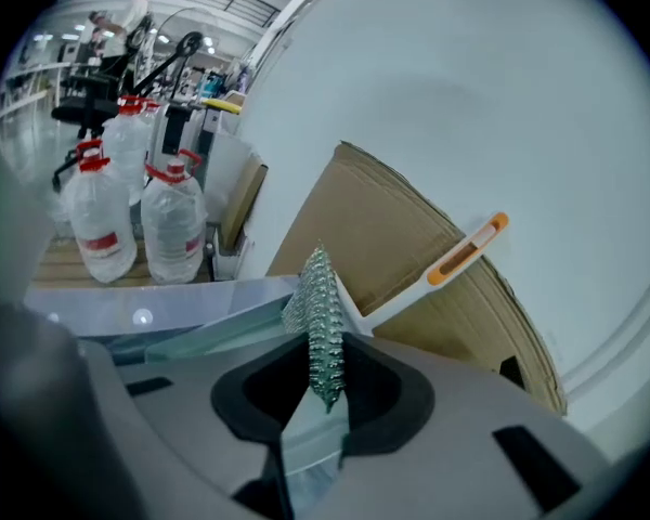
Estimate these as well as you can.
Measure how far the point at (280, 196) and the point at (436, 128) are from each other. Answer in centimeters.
Approx. 47.3 cm.
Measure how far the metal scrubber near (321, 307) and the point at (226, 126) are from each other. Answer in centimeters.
Approx. 191.0 cm.
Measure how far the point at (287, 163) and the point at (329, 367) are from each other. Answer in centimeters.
Approx. 57.9 cm.
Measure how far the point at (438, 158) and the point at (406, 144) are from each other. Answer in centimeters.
Approx. 6.2 cm.
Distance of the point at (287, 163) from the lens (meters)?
Approx. 0.494 m.
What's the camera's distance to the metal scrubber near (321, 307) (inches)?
Approx. 3.9 in.
